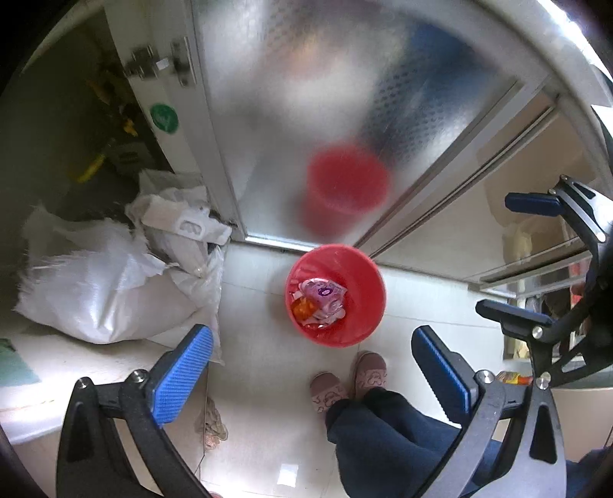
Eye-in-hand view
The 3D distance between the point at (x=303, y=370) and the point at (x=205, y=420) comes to 341 millimetres.
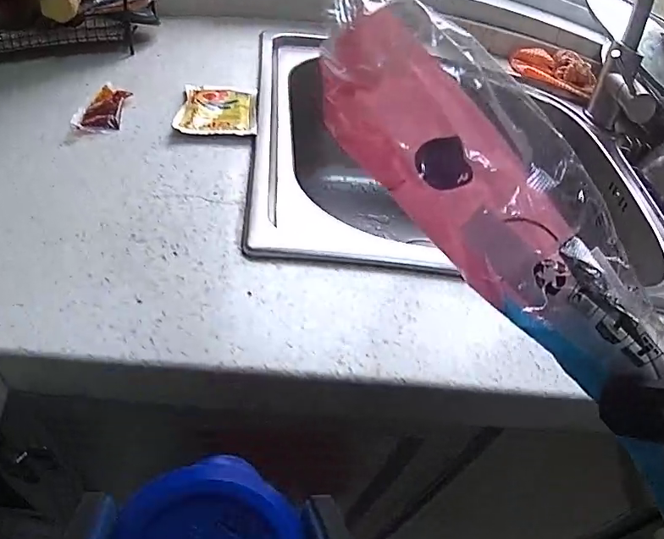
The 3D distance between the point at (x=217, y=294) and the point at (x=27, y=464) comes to 283 millimetres.
